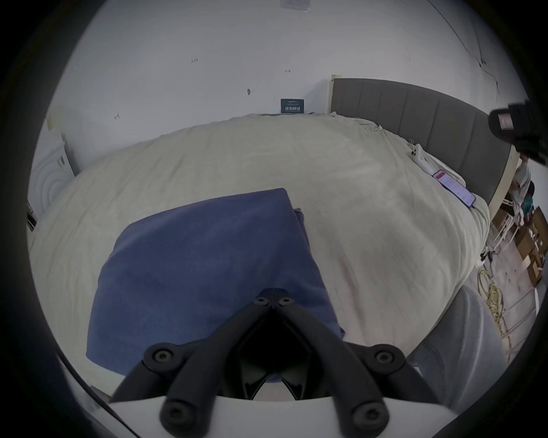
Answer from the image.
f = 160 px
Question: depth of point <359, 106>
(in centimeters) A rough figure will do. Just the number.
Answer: 68

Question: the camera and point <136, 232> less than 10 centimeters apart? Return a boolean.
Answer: false

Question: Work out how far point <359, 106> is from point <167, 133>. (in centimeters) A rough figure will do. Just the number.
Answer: 123

